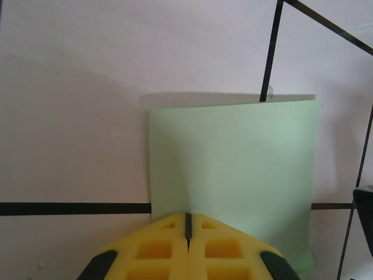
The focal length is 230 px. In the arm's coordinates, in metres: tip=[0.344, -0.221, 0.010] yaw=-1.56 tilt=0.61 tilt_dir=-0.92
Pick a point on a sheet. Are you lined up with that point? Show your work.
Sheet: pixel (233, 158)
Spot straight below the gripper: (186, 223)
Offset right in the picture ≈ 0.022 m
Offset up in the picture ≈ 0.026 m
Picture right, in the arm's axes = (cos(yaw), sin(yaw)) = (cos(-1.56), sin(-1.56)) = (0.011, -1.000)
Picture up, in the arm's axes = (-sin(yaw), cos(yaw)) = (1.000, 0.011)
Move = offset right * picture right + offset up * picture up = 0.022 * (0.011, -1.000) + 0.026 * (1.000, 0.011) = (0.026, -0.022) m
Goal = tip + move = (0.344, -0.221) + (0.026, -0.022) = (0.370, -0.243) m
Distance to move = sqrt(0.026^2 + (-0.022)^2) = 0.034 m
Lined up (within 0.02 m)? 0.034 >= 0.02, so no
